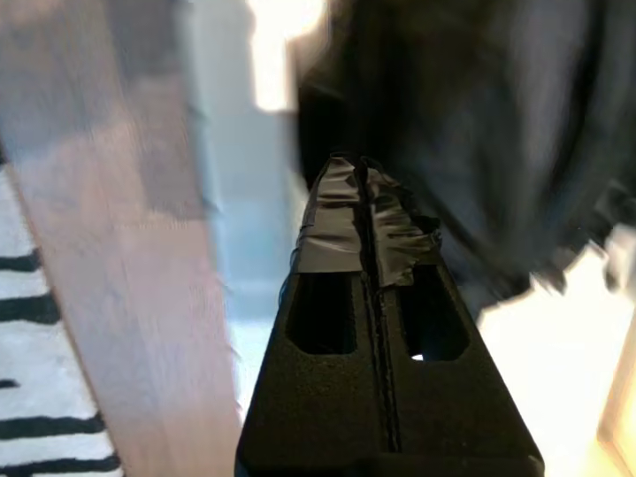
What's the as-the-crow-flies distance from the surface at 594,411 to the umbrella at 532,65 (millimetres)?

284 mm.

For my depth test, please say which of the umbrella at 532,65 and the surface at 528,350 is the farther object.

The surface at 528,350.

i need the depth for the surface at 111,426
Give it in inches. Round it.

29 in.

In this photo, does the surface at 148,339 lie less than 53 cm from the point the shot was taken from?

No.

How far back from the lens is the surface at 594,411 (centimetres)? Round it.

36 cm.

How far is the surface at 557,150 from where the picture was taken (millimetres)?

164 mm.

